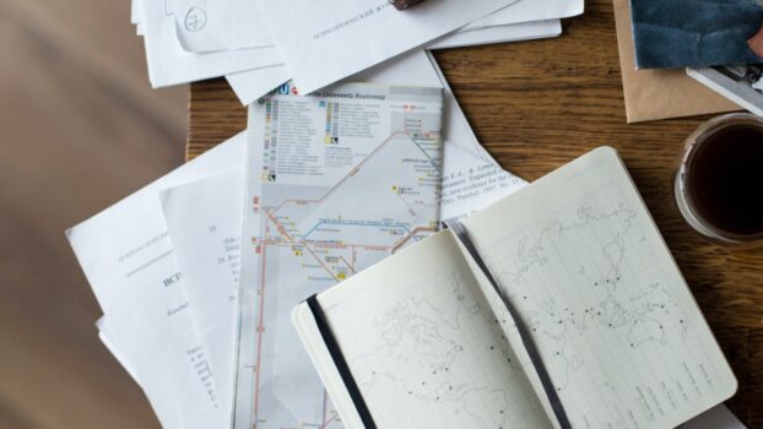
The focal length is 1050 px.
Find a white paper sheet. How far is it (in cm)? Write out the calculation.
Pixel: (499, 34)
Edges: (426, 47), (559, 26)
Apparent size = sqrt((559 - 426)**2 + (47 - 26)**2) = 135 px
Real size ~ 10.1 cm
Depth = focal length * real size / apparent size = 1050 * 10.1 / 135 = 78.6 cm
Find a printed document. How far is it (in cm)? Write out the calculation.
Pixel: (459, 136)
Edges: (400, 56), (490, 202)
Apparent size = sqrt((490 - 400)**2 + (202 - 56)**2) = 172 px
Real size ~ 12.8 cm
Depth = focal length * real size / apparent size = 1050 * 12.8 / 172 = 78.1 cm
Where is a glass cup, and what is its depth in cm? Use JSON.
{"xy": [741, 180], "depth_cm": 74.9}
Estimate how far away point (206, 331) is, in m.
0.794
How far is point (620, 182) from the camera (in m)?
0.767
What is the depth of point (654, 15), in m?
0.777
